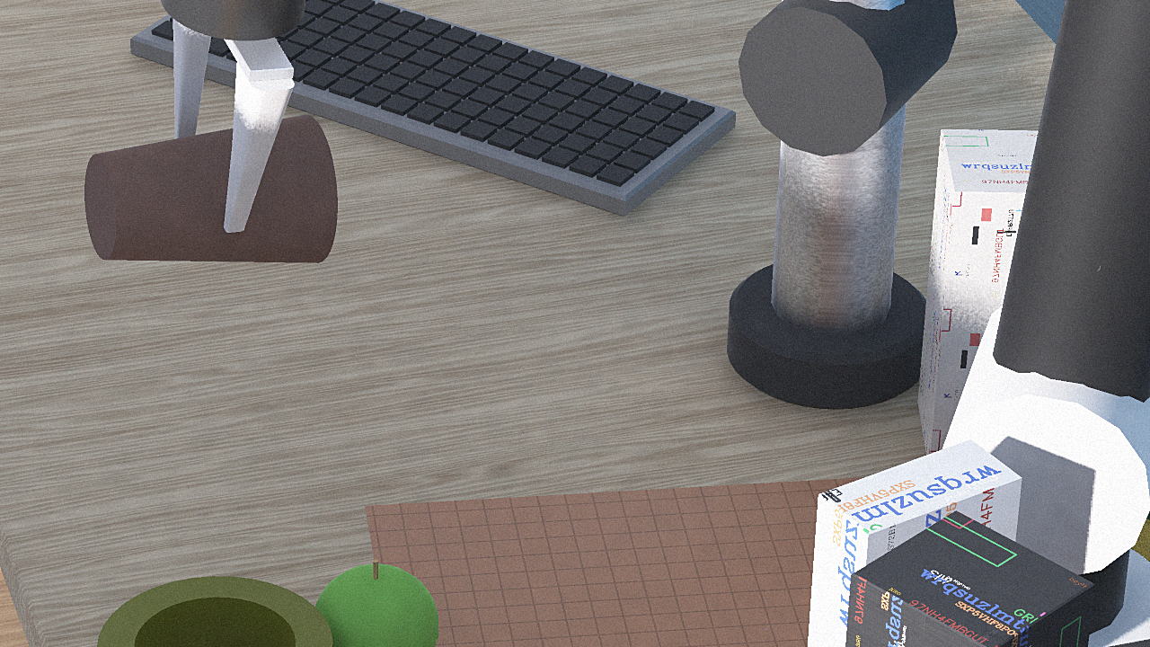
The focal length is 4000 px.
What's the straight distance from point (910,144) over to point (384,166)? Measure in feet. A rough figure will do. Reply in plain English. Answer: Just about 1 foot.
Check whether the distance from the camera to the keyboard near (480,101) exceeds 20 feet. Yes or no? Answer: no
What depth does the camera see the cup near (191,196) at? Measure in feet. A rough figure will do. Reply in plain English. Answer: It's 6 feet away.
what is distance between point (527,137) and point (825,248)
Measure in feet. A rough figure will do. Reply in plain English. Answer: Estimated: 1 foot.
how far away is point (756,615) from the camera in this shot
Measure in feet. A rough figure will do. Reply in plain English. Answer: 7 feet or so.
How far is the cup near (191,196) located from point (743,505)? Measure in feet. A rough figure will do. Reply in plain English. Answer: The distance is about 1 foot.
